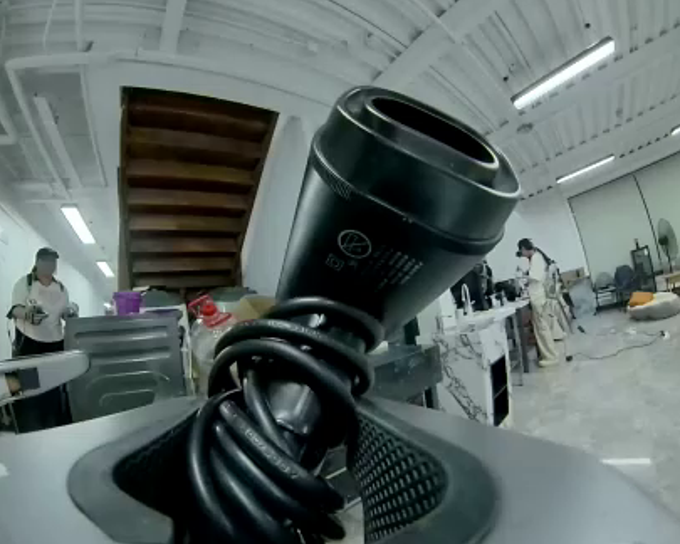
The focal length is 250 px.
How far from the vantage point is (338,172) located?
79mm

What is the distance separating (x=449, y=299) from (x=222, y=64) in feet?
8.079

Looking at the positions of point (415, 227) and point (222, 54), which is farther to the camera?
point (222, 54)

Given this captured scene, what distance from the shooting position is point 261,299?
56.27 inches

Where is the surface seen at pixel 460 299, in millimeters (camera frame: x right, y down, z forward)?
(1289, 289, 2670)

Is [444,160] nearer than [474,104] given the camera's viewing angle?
Yes

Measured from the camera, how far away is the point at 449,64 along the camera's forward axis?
6.323 ft

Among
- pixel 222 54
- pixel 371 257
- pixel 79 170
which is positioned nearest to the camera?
pixel 371 257

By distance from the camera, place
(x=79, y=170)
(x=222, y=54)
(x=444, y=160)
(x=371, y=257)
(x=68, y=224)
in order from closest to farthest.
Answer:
(x=444, y=160), (x=371, y=257), (x=222, y=54), (x=79, y=170), (x=68, y=224)

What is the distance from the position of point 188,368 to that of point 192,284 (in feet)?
6.494

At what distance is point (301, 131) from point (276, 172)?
0.510 meters

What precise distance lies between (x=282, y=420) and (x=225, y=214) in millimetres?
2714

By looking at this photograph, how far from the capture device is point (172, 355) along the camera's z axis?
3.027 feet

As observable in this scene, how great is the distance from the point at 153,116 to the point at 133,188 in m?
0.688

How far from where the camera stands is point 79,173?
1.550 m

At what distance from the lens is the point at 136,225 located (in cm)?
183.3

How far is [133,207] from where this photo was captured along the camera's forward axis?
1.726 meters

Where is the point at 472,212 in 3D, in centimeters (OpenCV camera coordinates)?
(4.1, -1.8, 7.5)

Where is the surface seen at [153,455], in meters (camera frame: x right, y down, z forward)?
(-0.053, 0.057, 0.053)

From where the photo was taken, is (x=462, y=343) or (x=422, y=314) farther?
(x=422, y=314)

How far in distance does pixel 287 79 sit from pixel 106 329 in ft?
6.639

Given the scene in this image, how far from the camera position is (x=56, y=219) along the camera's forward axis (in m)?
1.842

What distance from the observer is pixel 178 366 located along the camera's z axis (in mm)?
929
